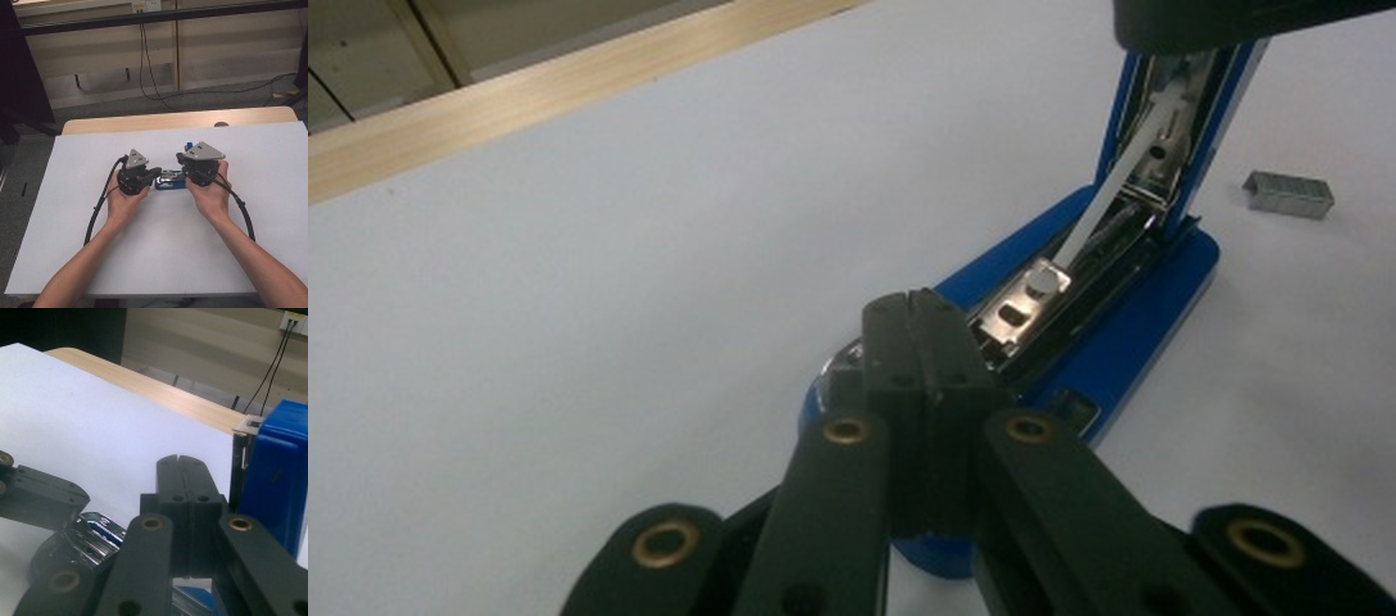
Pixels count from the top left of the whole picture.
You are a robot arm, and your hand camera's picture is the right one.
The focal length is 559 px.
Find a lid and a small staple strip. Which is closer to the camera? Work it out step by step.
Lid: at (1195, 116), depth ≈ 13.0 cm
Small staple strip: at (1289, 193), depth ≈ 19.0 cm
Compare the depths: 13.0 < 19.0
Closer: lid
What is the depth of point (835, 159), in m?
0.211
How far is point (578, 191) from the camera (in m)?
0.199
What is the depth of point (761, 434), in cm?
13.7
